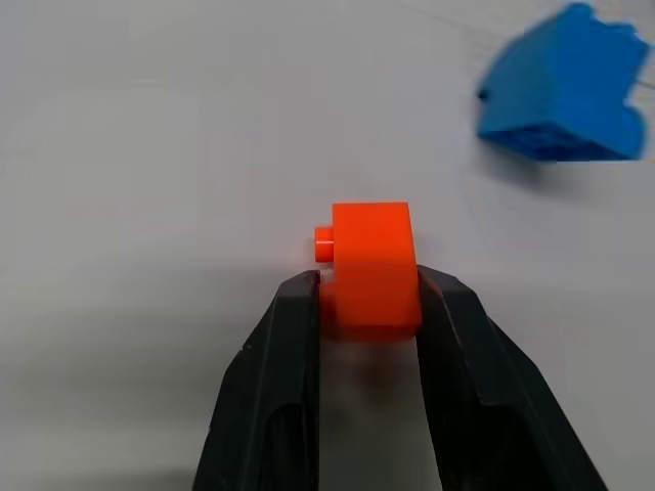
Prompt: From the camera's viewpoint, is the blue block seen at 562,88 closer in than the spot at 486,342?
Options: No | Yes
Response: No

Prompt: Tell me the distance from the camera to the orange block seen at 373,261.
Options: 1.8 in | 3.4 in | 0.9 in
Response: 3.4 in

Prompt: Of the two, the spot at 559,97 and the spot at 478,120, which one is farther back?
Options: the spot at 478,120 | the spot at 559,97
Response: the spot at 478,120

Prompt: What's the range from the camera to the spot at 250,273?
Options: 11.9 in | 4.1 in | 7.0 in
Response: 4.1 in

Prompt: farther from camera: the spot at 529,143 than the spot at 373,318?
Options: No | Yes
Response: Yes

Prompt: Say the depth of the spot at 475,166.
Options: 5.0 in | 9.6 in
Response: 5.0 in

